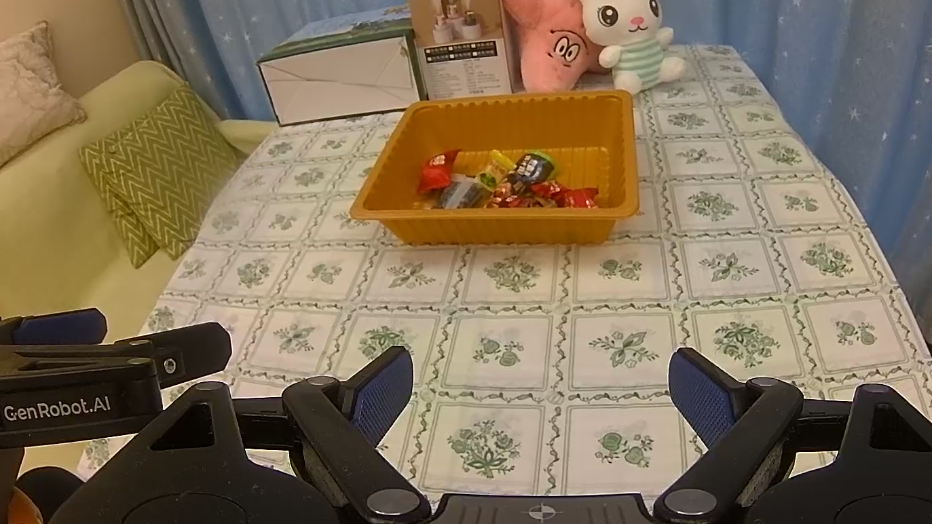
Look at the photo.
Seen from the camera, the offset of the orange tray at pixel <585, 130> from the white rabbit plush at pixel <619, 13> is 53 mm to the left, 173 mm down and 46 mm back.
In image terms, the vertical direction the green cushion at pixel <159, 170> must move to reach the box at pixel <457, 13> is up.
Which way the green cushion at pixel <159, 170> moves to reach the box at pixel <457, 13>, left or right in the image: right.
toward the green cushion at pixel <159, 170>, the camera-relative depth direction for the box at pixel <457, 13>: farther
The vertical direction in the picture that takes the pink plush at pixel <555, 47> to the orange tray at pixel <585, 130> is down.
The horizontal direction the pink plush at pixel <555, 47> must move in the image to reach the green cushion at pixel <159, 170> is left.
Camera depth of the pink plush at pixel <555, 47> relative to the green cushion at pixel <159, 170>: closer.
